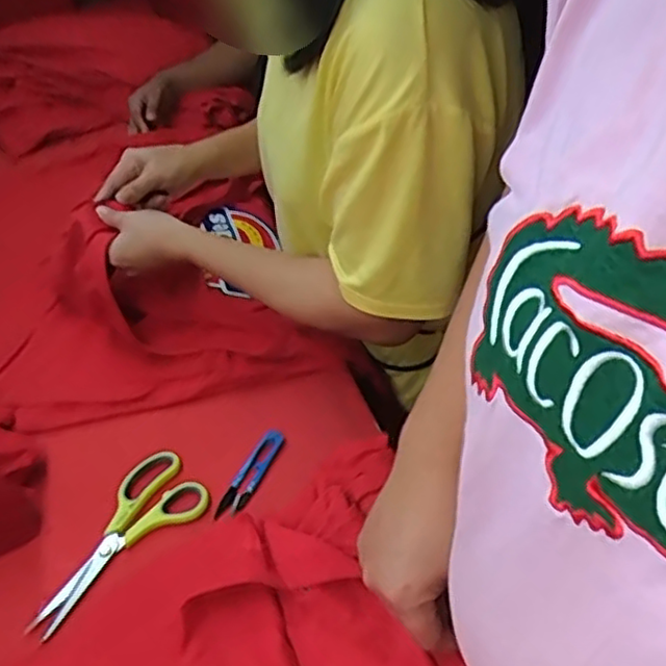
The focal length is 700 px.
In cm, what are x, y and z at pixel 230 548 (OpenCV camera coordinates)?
(-8.0, 16.8, 54.7)

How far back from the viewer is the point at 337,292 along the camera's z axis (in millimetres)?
666

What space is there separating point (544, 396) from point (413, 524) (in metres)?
0.25

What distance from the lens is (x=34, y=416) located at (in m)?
0.73

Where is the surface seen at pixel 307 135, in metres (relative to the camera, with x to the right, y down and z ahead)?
(-0.023, -0.175, 0.622)

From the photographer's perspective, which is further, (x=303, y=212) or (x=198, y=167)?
(x=198, y=167)

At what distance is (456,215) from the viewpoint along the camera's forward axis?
22.23 inches

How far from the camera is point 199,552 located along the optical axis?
0.56 m

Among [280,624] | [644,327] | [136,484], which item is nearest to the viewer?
[644,327]

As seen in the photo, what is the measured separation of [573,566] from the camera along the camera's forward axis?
0.26 m

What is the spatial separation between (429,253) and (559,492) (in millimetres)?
345

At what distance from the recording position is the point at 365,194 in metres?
0.56

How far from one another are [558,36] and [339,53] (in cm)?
28.8

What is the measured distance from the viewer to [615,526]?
0.23m

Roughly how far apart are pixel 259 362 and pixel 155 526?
20.4 centimetres

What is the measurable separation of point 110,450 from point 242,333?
186mm

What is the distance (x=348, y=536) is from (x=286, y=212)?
0.32 metres

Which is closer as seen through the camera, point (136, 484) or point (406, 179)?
point (406, 179)

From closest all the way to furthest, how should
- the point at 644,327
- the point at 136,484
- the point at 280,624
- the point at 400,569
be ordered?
the point at 644,327 → the point at 400,569 → the point at 280,624 → the point at 136,484

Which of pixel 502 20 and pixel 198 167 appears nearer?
pixel 502 20

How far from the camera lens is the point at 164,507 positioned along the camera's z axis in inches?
25.02

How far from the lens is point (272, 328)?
2.540ft

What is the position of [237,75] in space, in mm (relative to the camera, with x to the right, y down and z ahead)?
(-169, -457, 1245)
